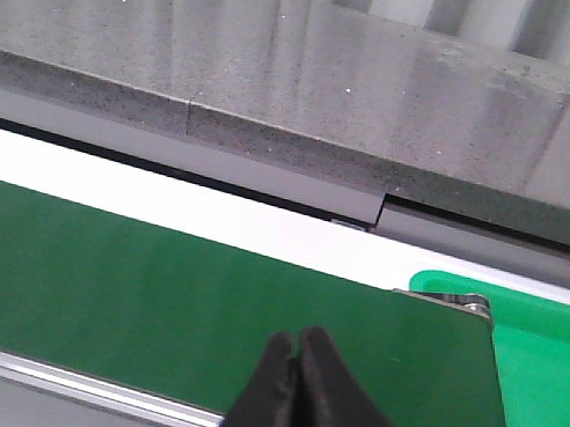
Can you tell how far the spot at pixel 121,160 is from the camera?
The spot at pixel 121,160 appears at a camera distance of 64.6 cm.

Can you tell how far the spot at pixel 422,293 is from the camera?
The spot at pixel 422,293 appears at a camera distance of 44.4 cm.

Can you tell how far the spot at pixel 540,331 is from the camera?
The spot at pixel 540,331 appears at a camera distance of 52.5 cm.

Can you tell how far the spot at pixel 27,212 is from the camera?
The spot at pixel 27,212 appears at a camera distance of 42.8 cm.

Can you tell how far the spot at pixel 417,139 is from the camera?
The spot at pixel 417,139 appears at a camera distance of 63.2 cm.

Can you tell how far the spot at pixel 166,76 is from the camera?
The spot at pixel 166,76 appears at a camera distance of 63.0 cm.

